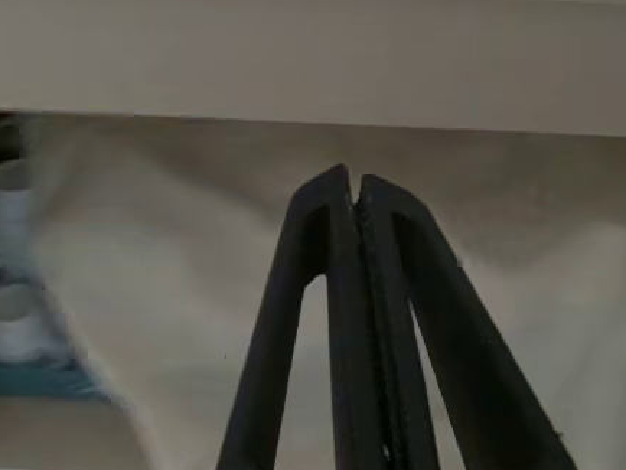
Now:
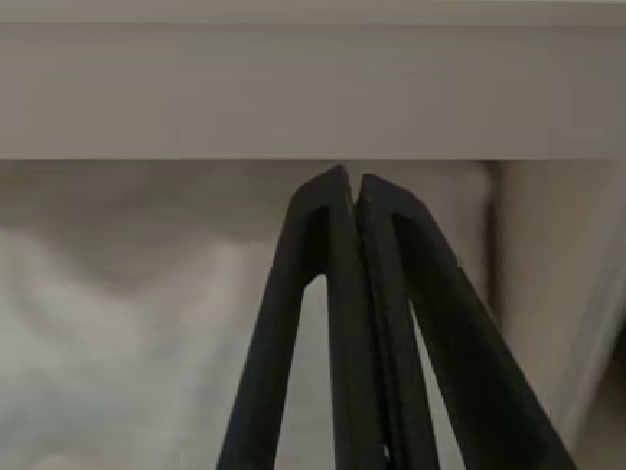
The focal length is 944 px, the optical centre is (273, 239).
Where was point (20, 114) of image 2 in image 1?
[558, 88]
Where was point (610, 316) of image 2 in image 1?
out of view
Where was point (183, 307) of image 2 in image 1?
[559, 286]
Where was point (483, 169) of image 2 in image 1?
out of view
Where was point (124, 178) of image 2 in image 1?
[485, 161]
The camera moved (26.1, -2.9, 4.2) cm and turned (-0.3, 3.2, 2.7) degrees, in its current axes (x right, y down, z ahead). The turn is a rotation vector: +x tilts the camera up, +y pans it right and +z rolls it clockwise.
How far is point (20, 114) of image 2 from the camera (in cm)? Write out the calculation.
Match in image 1: (558, 88)
Lens distortion: small
Without the rotation = (558, 88) rotated by (0.3, -3.2, -2.7) degrees = (494, 73)
Disparity in x = 494 - 20 = 474 px
Pixels from centre = 494 - 273 = 221 px
Depth = (focal length * move right - pixels from centre * move ahead) / disparity = (944 * 26.1 - 221 * 4.2) / 474 = (24638.4 - 928.2) / 474 = 23710.2 / 474 = 50.0 cm
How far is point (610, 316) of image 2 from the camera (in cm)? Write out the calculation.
Match in image 1: out of view, so can't triangulate
Depth ~ 62.0 cm
